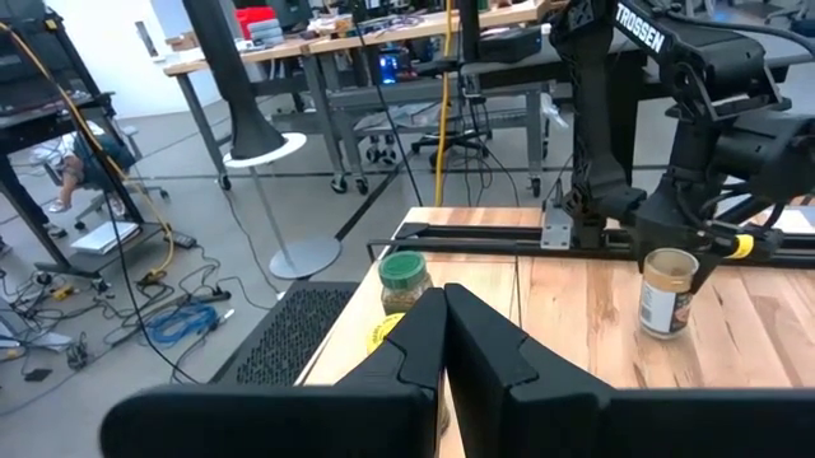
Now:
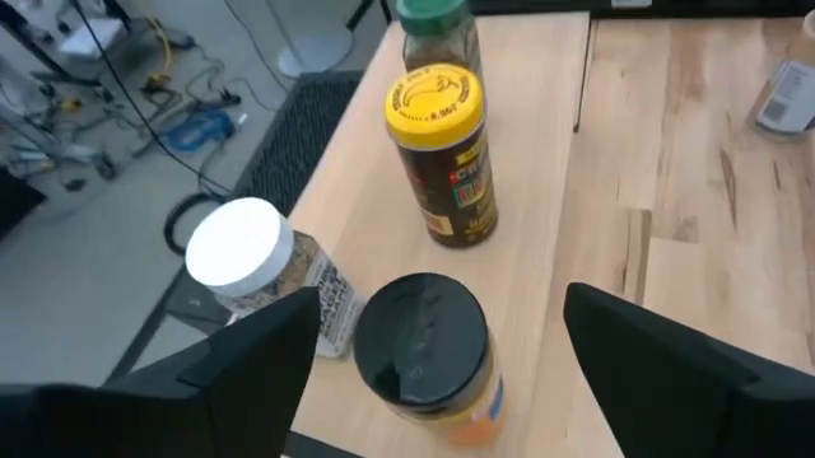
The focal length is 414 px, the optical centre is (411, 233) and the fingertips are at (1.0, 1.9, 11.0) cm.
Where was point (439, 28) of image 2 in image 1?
[406, 285]
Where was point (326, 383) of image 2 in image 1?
out of view
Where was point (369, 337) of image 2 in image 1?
out of view
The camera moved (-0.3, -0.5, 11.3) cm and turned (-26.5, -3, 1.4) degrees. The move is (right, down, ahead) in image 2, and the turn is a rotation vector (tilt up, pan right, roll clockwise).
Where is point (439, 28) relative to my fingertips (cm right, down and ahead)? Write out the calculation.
In image 1: (406, 285)
Lens distortion: small
With the camera's turn undone = (406, 285) rotated by (26.5, 3, -1.4) degrees = (427, 87)
Disparity in y = 87 - 28 = 59 px
Pixels from centre = 87 - 233 = -146 px
Depth = (focal length × move down - pixels from centre × move ahead) / disparity = (414 × (-0.5) - (-146) × 11.3) / 59 = (-207 - (-1649.8)) / 59 = 1442.8 / 59 = 24.5 cm
Right of the camera = (x - centre x) × depth / focal length = (439 - 411) × 24.5 / 414 = 1.7 cm
Down from the camera = (y - centre y) × depth / focal length = (28 - 233) × 24.5 / 414 = -12.1 cm
From the fingertips = (right, down, depth) - fingertips = (1.7, -12.1, 24.5) - (1.0, 1.9, 11.0) = (0.7, -14.0, 13.5) cm
Would closing now pinch that exact spot? no
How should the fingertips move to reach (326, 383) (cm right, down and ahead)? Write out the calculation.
In image 1: out of view, so can't triangulate
Depth by eye ≈ 24.4 cm
Right of the camera = (x - centre x) × depth / focal length = (326 - 411) × 24.4 / 414 = -5.0 cm
Down from the camera = (y - centre y) × depth / focal length = (383 - 233) × 24.4 / 414 = 8.8 cm
From the fingertips = (right, down, depth) - fingertips = (-5.0, 8.8, 24.4) - (1.0, 1.9, 11.0) = (-6.0, 6.9, 13.4) cm
Would closing now pinch that exact spot? no
